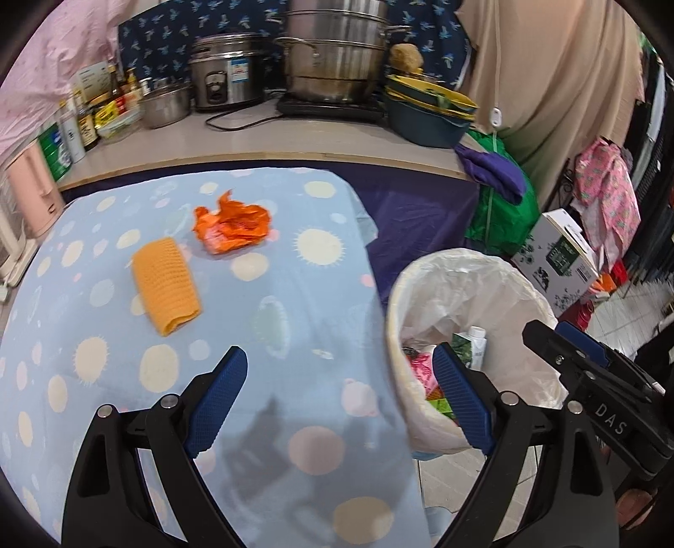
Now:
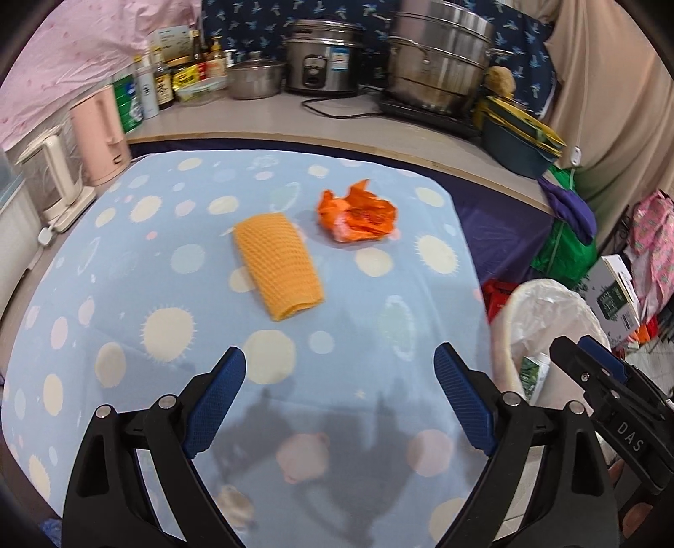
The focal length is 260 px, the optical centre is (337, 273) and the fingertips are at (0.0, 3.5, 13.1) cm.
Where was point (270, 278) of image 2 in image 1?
[154, 299]
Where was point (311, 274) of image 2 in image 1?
[188, 289]
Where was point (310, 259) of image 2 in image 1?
[191, 276]
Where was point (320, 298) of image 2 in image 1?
[197, 310]
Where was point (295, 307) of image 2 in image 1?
[174, 322]
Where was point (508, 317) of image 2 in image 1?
[395, 298]
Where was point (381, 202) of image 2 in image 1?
[251, 207]
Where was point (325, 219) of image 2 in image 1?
[199, 235]
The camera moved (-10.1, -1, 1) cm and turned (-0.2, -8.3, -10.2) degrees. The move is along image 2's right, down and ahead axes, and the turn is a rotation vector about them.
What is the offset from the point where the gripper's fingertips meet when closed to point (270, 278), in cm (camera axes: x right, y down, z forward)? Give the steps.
Match in image 1: (154, 299)
Lens distortion: too large to triangulate
Depth ≈ 24.8 cm
Right of the camera ≈ -6.6 cm
Down from the camera ≈ 0.5 cm
From the fingertips = (right, down, depth) − fingertips = (-6.6, 0.5, 24.8) − (0.0, 3.5, 13.1) = (-6.6, -3.0, 11.7) cm
Is that point where the fingertips would close? no
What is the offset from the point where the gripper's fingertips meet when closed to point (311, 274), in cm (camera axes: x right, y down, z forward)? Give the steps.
Match in image 1: (188, 289)
Lens distortion: too large to triangulate
Depth ≈ 26.7 cm
Right of the camera = (x − centre x) × depth / focal length = (311 − 337) × 26.7 / 260 = -2.7 cm
Down from the camera = (y − centre y) × depth / focal length = (274 − 273) × 26.7 / 260 = 0.1 cm
From the fingertips = (right, down, depth) − fingertips = (-2.7, 0.1, 26.7) − (0.0, 3.5, 13.1) = (-2.7, -3.4, 13.6) cm
Is that point where the fingertips would close? no
